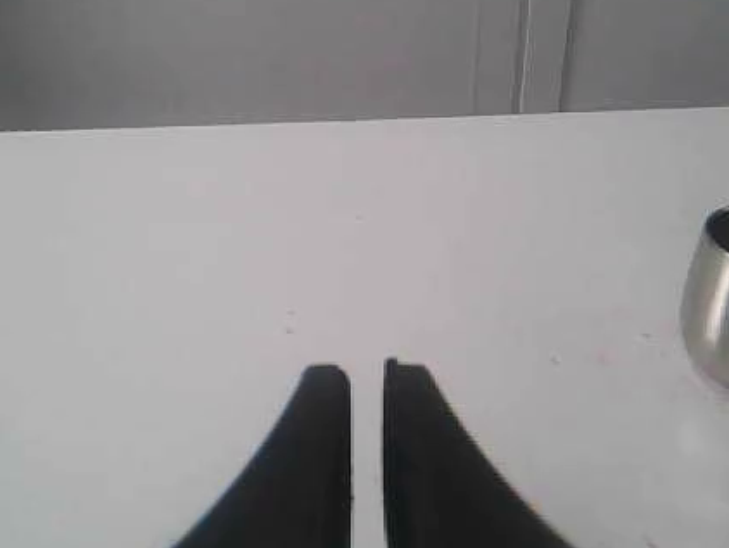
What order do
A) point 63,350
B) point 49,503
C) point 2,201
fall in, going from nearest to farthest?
point 49,503
point 63,350
point 2,201

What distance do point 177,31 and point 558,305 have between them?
0.659 meters

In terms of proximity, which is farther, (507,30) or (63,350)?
(507,30)

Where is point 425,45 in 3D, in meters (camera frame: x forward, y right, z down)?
(1.004, 0.074, -0.274)

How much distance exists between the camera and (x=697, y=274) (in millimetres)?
435

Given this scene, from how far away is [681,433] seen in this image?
413mm

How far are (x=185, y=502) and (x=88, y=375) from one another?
10.8 cm

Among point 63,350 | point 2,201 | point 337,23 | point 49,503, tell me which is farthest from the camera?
point 337,23

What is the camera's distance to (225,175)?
64.9cm

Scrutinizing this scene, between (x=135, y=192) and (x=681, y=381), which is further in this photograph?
(x=135, y=192)

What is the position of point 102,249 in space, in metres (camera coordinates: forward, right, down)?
(0.559, -0.172, -0.016)

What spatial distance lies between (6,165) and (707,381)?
531mm

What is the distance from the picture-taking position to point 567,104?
1.056 meters

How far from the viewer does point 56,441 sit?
0.413 metres

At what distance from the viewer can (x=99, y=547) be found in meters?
0.362

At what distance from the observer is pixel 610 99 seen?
1.054m

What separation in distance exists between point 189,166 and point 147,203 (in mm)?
64

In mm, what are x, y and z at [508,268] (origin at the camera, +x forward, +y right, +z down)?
(534, 90, -4)

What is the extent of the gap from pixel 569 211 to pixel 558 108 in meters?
0.500

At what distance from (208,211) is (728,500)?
0.374 metres

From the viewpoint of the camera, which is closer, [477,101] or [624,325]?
[624,325]

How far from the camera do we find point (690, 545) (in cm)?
36.1

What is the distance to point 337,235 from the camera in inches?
22.42
